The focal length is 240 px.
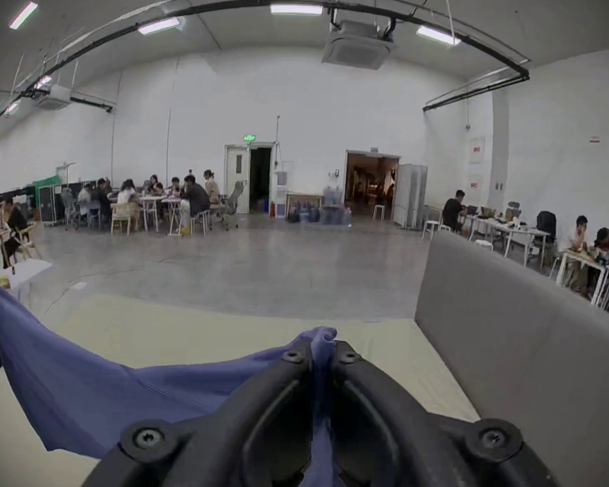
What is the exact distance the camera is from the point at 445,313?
2.777 feet

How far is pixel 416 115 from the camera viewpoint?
606.6cm

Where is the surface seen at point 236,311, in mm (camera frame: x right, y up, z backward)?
(-642, -637, -2115)

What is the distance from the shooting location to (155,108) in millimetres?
5800

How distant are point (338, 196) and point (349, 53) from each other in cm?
396.4

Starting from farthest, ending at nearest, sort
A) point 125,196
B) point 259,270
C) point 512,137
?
point 512,137, point 125,196, point 259,270

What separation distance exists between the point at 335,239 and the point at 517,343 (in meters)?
4.390

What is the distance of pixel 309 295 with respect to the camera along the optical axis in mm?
2532

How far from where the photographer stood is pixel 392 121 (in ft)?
20.169

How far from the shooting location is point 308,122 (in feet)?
20.264

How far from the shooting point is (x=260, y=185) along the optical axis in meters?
6.953

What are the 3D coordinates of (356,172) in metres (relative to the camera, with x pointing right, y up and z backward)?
(1.621, 2.241, -7.158)

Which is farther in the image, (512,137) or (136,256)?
(512,137)

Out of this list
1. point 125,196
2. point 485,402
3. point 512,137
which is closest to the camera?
point 485,402

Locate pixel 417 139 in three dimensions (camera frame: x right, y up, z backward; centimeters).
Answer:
(344.0, 319.9, -628.4)

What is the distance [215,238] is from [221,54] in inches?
226.92

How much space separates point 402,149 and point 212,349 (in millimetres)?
7215

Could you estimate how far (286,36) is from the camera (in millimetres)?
4898

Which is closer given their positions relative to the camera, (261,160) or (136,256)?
(136,256)

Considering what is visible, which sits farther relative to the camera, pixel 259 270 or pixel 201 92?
pixel 201 92

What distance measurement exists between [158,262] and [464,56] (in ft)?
28.346

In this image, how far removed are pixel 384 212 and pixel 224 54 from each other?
7.261 m

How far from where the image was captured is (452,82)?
5608 millimetres
